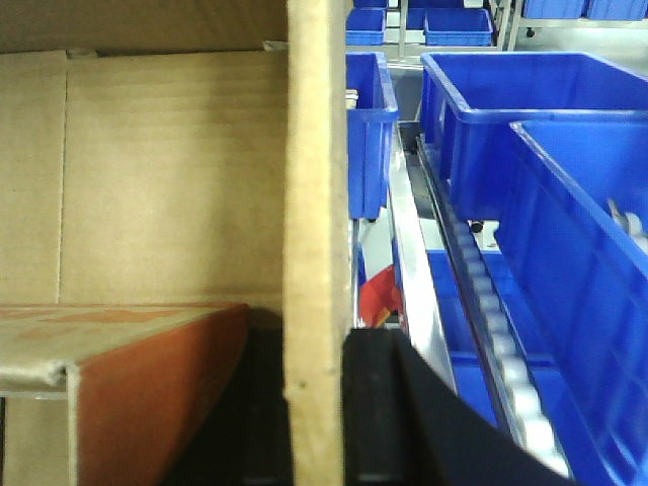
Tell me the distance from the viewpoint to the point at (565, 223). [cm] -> about 48 centimetres
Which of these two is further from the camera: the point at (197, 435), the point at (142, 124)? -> the point at (142, 124)
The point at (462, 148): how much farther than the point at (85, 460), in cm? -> about 60 centimetres
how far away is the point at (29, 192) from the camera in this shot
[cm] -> about 29 centimetres
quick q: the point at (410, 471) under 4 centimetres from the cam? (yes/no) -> no
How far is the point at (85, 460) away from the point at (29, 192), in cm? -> about 24 centimetres
